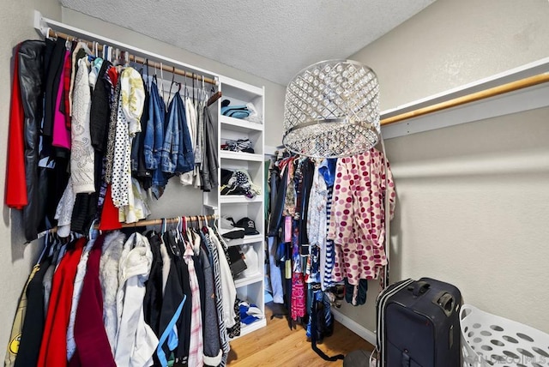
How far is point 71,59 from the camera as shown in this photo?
1.01m

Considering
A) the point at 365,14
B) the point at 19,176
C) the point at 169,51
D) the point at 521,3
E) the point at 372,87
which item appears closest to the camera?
the point at 372,87

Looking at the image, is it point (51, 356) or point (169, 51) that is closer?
point (51, 356)

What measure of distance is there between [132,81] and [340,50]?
1563 millimetres

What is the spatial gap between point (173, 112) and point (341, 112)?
3.64ft

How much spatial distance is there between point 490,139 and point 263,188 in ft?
4.68

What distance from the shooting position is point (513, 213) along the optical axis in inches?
38.2

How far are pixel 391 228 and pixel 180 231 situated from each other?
149cm

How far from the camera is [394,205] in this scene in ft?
4.49

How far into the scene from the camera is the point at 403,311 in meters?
0.94

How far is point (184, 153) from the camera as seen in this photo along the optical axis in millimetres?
1272

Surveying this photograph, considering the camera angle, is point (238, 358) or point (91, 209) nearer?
point (91, 209)

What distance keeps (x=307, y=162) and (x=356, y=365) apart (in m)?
1.37

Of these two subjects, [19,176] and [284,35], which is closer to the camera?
[19,176]

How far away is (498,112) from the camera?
0.98 metres

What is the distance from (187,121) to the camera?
1.35 m

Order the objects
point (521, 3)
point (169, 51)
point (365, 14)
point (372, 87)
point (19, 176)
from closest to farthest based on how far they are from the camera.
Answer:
point (372, 87)
point (19, 176)
point (521, 3)
point (365, 14)
point (169, 51)

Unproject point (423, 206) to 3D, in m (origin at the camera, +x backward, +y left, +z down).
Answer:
(-1.29, -0.95, 0.14)

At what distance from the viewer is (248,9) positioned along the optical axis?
1279 mm

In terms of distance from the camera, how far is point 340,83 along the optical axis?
23.1 inches

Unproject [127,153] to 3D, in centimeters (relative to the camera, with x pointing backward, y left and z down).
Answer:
(-105, 77, -16)

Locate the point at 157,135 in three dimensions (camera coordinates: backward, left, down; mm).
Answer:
(-1175, 682, -282)

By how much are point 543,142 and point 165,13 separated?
217cm
